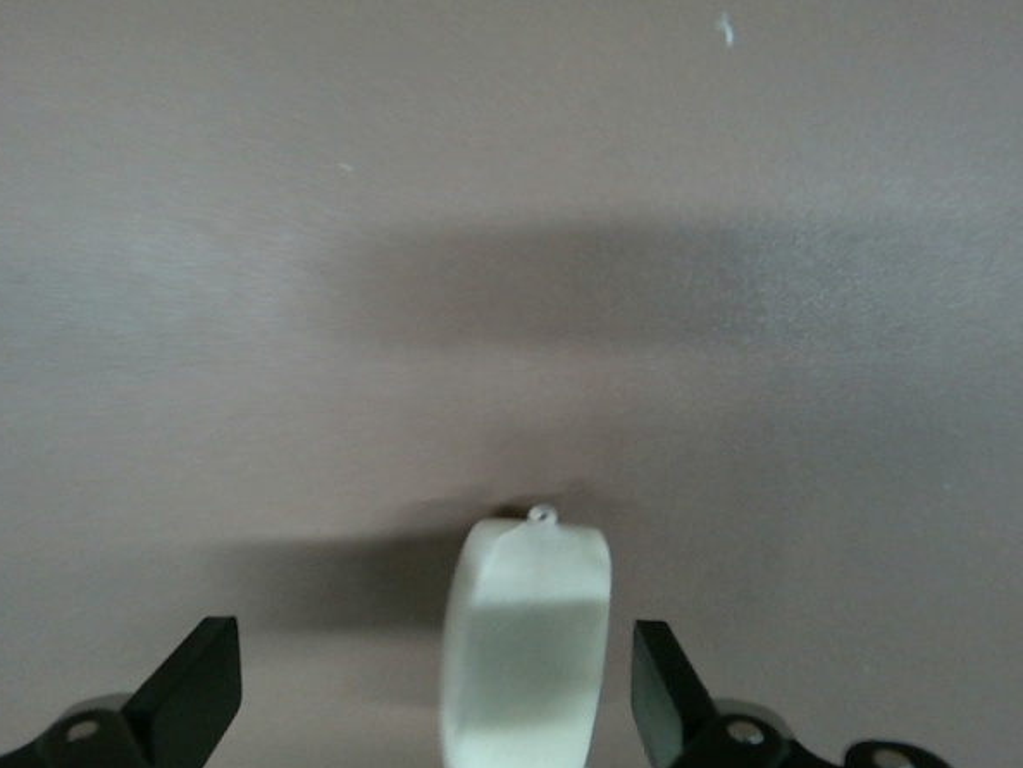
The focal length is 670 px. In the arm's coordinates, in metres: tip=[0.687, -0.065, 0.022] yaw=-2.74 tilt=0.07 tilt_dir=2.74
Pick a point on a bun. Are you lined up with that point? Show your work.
Bun: pixel (531, 660)
Going straight down, the gripper lands at: (435, 644)
Gap right in the picture ≈ 0.023 m
Gap up in the picture ≈ 0.001 m
Picture right, in the arm's axes = (cos(yaw), sin(yaw)) = (cos(-2.74), sin(-2.74)) = (-0.920, -0.391)
Picture up, in the arm's axes = (-sin(yaw), cos(yaw)) = (0.391, -0.920)
Move = gap right · picture right + gap up · picture up = 0.023 · (-0.920, -0.391) + 0.001 · (0.391, -0.920) = (-0.021, -0.010) m
Goal = tip + move = (0.687, -0.065) + (-0.021, -0.010) = (0.666, -0.075) m
Distance to move = √((-0.021)² + (-0.010)²) = 0.023 m
Lined up (within 0.02 m)? 0.023 ≥ 0.02, so no
